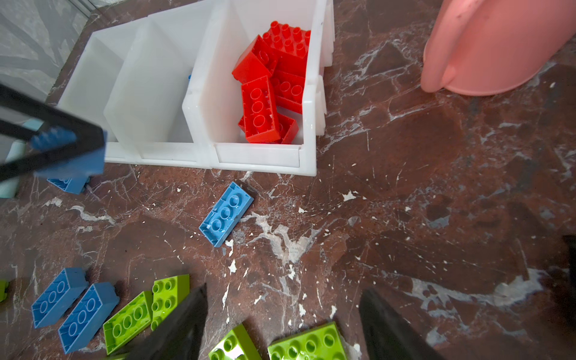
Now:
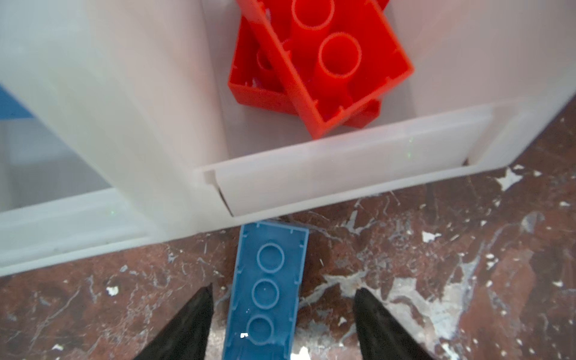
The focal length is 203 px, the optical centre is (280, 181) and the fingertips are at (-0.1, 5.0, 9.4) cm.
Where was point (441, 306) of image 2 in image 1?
[295, 245]
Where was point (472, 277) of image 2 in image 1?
[315, 237]
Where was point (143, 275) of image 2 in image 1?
[190, 187]
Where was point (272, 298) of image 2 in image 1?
[227, 215]
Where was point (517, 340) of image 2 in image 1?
[326, 278]
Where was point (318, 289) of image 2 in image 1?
[247, 216]
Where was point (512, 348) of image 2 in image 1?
[322, 281]
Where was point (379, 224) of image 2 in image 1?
[282, 197]
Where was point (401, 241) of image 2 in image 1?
[288, 208]
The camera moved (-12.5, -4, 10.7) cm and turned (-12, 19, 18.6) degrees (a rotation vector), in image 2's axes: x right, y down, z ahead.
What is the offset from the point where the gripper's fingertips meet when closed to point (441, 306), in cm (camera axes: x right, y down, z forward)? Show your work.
Same point in image 1: (295, 245)
Lens distortion: small
With the camera's turn undone = (295, 245) rotated by (12, -19, -18.6) degrees = (241, 205)
Shift in x = 241 - 441 = -200 px
Pixels from centre = 241 - 280 = -39 px
Depth = (focal length * move right - pixels from centre * move ahead) / shift = (203 * (-12.5) - (-39) * 10.7) / (-200) = (-2537.5 - (-417.3)) / (-200) = -2120.2 / (-200) = 10.6 cm
Right of the camera: about 8.4 cm
Down from the camera: about 6.1 cm
From the fingertips = (right, down, depth) - fingertips = (8.4, 6.1, 10.6) - (-0.1, 5.0, 9.4) = (8.5, 1.1, 1.2) cm
Would the fingertips close on that exact spot? no
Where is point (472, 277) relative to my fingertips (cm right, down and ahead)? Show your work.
Same point in image 1: (315, 237)
Lens distortion: small
With the camera's turn undone = (315, 237) rotated by (12, -19, -18.6) degrees = (257, 190)
Shift in x = 257 - 472 = -215 px
Pixels from centre = 257 - 280 = -23 px
Depth = (focal length * move right - pixels from centre * move ahead) / shift = (203 * (-12.5) - (-23) * 10.7) / (-215) = (-2537.5 - (-246.1)) / (-215) = -2291.4 / (-215) = 10.7 cm
Right of the camera: about 10.1 cm
Down from the camera: about 4.7 cm
From the fingertips = (right, down, depth) - fingertips = (10.1, 4.7, 10.7) - (-0.1, 5.0, 9.4) = (10.2, -0.3, 1.3) cm
Would the fingertips close on that exact spot? no
